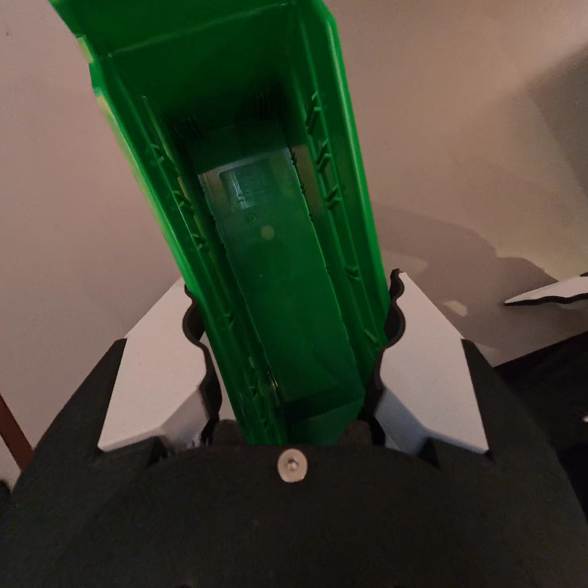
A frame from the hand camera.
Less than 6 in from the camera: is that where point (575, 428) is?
no
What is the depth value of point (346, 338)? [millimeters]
approximately 214 mm
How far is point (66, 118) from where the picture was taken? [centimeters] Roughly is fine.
approximately 23 cm
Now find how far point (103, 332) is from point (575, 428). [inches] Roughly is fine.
approximately 24 in
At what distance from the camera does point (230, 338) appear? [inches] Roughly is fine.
approximately 5 in
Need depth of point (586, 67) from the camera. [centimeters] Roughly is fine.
approximately 28 cm
